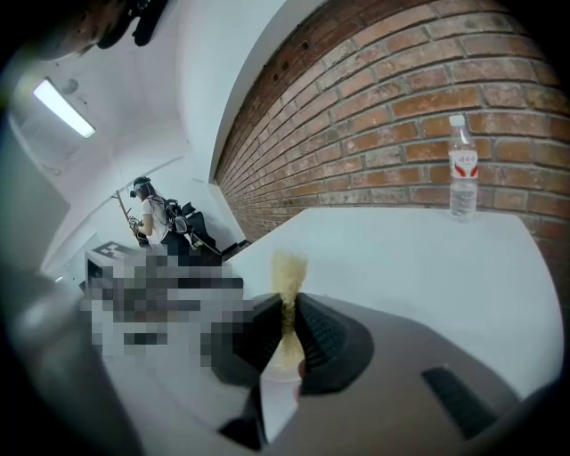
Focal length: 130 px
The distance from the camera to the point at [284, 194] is 32.1 inches.
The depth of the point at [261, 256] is 16.6 inches.
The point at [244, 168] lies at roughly 42.2 inches from the camera.
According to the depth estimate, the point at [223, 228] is 98.0 inches from the camera.
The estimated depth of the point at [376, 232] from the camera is 11.9 inches.
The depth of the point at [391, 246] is 9.5 inches.
